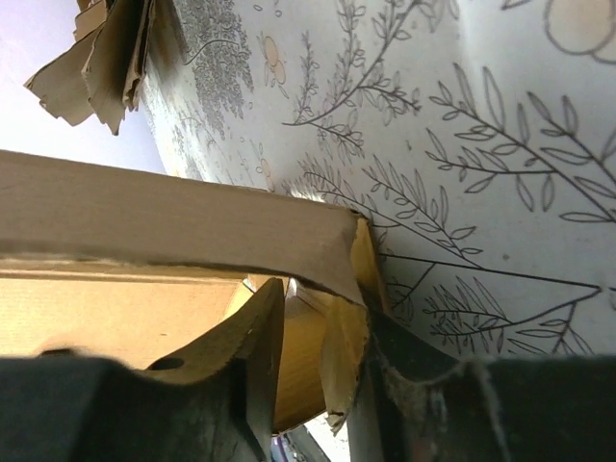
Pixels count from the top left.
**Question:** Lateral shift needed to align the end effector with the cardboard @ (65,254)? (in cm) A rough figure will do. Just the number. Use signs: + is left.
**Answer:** 5

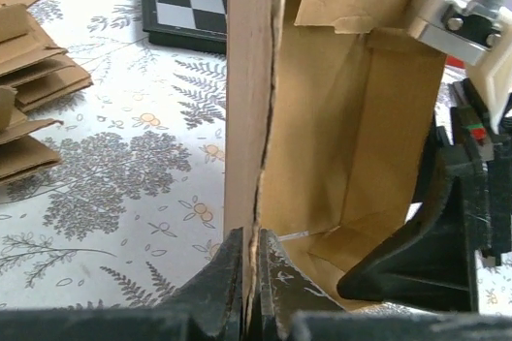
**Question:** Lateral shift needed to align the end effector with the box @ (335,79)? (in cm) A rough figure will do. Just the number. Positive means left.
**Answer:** -5

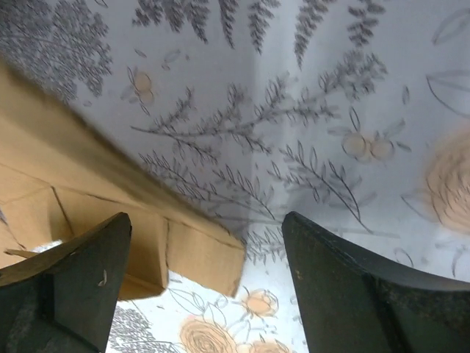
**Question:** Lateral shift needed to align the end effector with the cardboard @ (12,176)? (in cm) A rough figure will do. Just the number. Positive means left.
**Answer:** 13

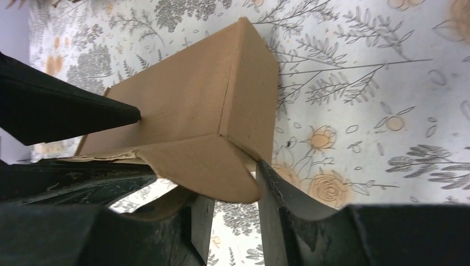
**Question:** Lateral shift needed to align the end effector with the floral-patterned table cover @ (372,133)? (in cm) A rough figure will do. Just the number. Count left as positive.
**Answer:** -9

